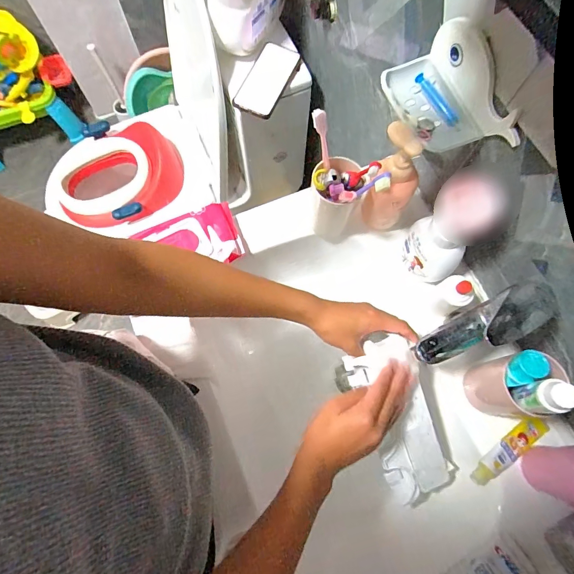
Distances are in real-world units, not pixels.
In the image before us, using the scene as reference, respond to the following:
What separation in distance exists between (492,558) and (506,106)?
19.83 inches

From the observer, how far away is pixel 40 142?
4.605ft

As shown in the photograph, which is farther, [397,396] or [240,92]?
[240,92]

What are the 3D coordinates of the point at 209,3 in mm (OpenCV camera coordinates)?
(-127, -465, 599)

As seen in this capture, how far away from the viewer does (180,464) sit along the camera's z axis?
0.326 meters

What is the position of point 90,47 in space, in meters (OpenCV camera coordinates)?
(-0.643, -0.783, 1.191)

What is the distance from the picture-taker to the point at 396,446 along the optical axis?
468 millimetres

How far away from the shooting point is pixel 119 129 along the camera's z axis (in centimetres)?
97.9

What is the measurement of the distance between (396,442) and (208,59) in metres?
0.944

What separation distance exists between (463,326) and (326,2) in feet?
1.858

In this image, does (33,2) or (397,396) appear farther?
(33,2)

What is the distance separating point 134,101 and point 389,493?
4.844 feet

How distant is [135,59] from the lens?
1.219m

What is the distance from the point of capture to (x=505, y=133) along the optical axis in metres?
0.389

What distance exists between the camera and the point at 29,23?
118.2cm

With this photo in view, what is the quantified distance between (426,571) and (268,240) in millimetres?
476

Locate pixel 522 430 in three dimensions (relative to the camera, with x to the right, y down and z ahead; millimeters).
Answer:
(301, 184, 466)

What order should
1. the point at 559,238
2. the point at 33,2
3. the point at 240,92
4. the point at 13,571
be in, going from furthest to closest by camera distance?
the point at 33,2 → the point at 240,92 → the point at 559,238 → the point at 13,571

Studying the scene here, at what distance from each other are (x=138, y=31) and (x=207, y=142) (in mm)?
486

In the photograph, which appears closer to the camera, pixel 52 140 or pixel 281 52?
pixel 281 52

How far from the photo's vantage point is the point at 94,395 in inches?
10.77

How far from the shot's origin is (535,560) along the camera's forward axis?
432 mm

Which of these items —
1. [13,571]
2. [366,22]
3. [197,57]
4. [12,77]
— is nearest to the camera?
[13,571]
